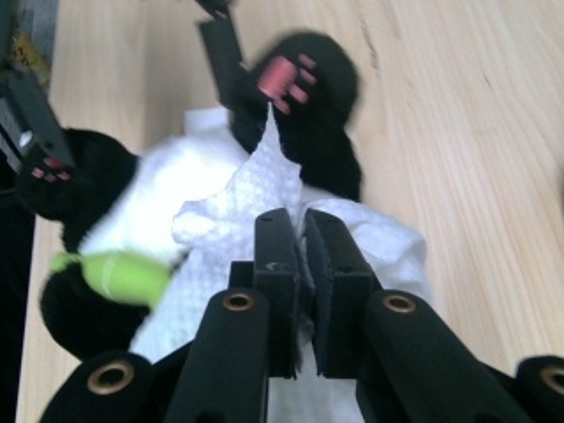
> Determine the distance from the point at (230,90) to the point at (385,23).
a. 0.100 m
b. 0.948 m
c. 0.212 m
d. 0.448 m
c
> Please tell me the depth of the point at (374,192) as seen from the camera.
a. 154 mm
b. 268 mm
b
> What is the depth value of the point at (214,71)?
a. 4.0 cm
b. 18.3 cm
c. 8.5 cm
b
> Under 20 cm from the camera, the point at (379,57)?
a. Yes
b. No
b
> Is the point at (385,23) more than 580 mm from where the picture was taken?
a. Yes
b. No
b
